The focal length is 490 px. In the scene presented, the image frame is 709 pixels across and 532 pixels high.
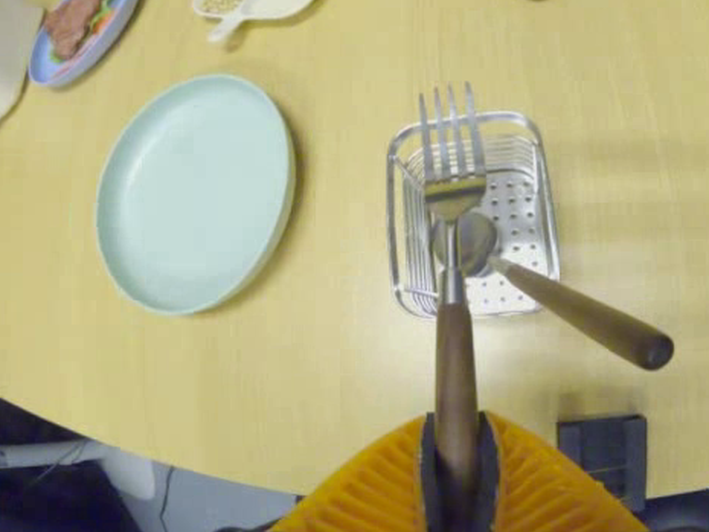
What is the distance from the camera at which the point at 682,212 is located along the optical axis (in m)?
0.263

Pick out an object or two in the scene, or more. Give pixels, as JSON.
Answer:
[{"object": "spoon", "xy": [554, 294]}, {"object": "fork", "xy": [453, 252]}, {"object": "wire holder", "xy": [529, 157]}]

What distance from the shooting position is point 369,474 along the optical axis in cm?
10.8

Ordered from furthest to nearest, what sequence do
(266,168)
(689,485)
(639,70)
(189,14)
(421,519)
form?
(189,14) > (266,168) > (639,70) > (689,485) > (421,519)

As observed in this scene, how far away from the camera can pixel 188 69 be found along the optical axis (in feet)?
1.418

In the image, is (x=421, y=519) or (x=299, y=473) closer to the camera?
(x=421, y=519)

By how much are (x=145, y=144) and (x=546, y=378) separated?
39.7 centimetres

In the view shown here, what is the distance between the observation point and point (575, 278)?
28.3 cm

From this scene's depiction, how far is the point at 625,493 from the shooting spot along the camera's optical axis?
0.225m

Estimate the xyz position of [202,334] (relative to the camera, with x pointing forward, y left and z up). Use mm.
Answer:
(379, 124, -65)

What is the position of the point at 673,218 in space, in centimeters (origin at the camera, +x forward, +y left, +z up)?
(26.5, -20.1, 3.0)

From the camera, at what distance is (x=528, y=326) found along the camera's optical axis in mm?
295

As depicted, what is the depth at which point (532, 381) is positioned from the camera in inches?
11.30

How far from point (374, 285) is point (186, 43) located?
35.1 centimetres

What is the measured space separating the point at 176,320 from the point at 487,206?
26.9 centimetres

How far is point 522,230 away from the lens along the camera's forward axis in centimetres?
29.7

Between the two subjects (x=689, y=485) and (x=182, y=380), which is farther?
(x=182, y=380)

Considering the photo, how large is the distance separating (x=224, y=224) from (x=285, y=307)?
3.50 inches
